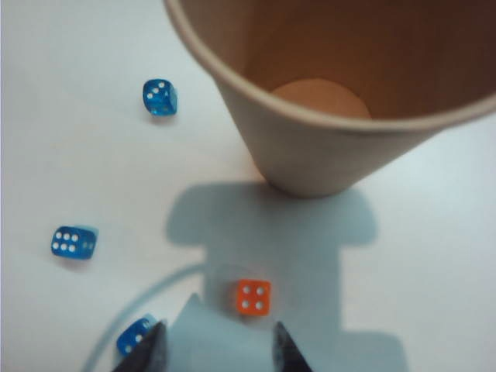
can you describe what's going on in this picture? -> a gripper is hovering over a white surface with a few small dice scattered on it. three of the dice are blue and one is orange. a big tan cup-like container takes up the upper right.
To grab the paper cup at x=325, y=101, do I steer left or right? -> right
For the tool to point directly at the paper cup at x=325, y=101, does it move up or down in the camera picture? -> up
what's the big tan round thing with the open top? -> it looks like a cup or a similar tapered container.
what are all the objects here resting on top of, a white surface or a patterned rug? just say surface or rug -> surface
